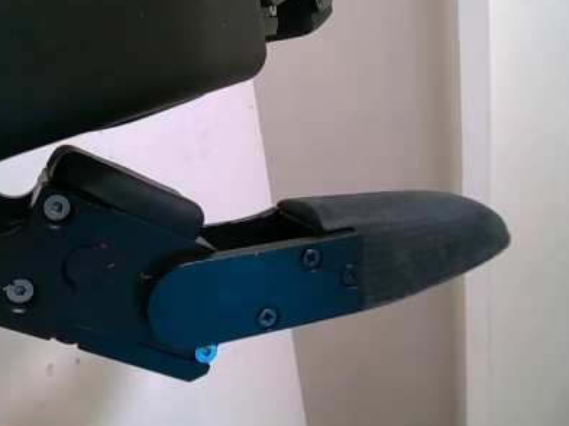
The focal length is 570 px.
- Camera distance of pixel column 326, row 339, in cm? Roughly is fine.
- 57 cm or so.
- Which lies at the greater depth: pixel column 542, row 315 or pixel column 216, row 386?
- Probably pixel column 542, row 315.
- Tell me the distance from the viewpoint to pixel column 432, row 389. Answer in cm. Roughly is fine.
- Its depth is about 58 cm.
- How much distance lies between pixel column 479, row 415 and pixel column 556, row 142, point to point, in cm? Roughly is fine.
- Straight line: 26 cm.
